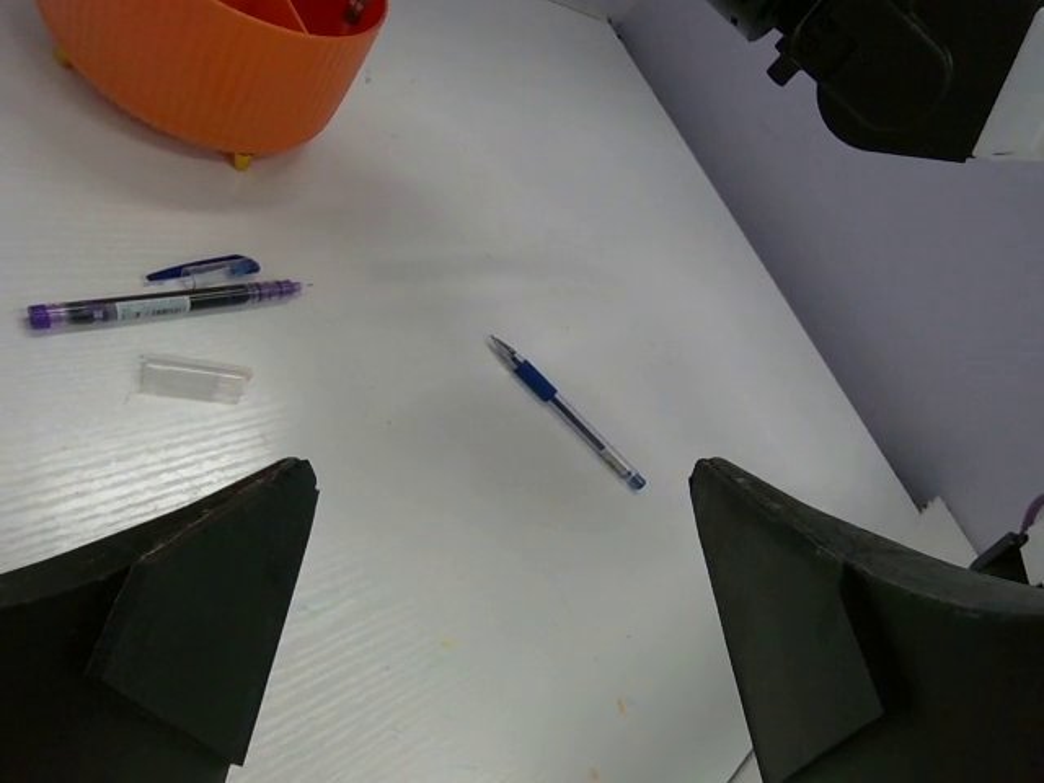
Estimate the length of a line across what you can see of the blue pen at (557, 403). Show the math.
Actual size ≈ 13.8 cm
Endpoints: (489, 335), (640, 486)
Apparent size = √((640 − 489)² + (486 − 335)²) = 214 px
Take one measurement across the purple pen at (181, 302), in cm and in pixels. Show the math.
Actual size ≈ 11.6 cm
Endpoints: (28, 318), (300, 290)
Apparent size = √((300 − 28)² + (318 − 290)²) = 273 px
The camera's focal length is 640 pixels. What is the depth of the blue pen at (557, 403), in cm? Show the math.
Depth = focal length × actual size / apparent size = 640 × 13.8 / 214 = 41.3 cm
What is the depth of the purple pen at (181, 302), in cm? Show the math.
Depth = focal length × actual size / apparent size = 640 × 11.6 / 273 = 27.2 cm
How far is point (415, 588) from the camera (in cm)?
29.1
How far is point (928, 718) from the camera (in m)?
0.065
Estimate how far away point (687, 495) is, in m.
0.447
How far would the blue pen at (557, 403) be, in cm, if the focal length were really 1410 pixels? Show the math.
Depth = focal length × actual size / apparent size = 1410 × 13.8 / 214 = 90.9 cm
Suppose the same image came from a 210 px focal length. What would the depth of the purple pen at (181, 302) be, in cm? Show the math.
Depth = focal length × actual size / apparent size = 210 × 11.6 / 273 = 8.9 cm
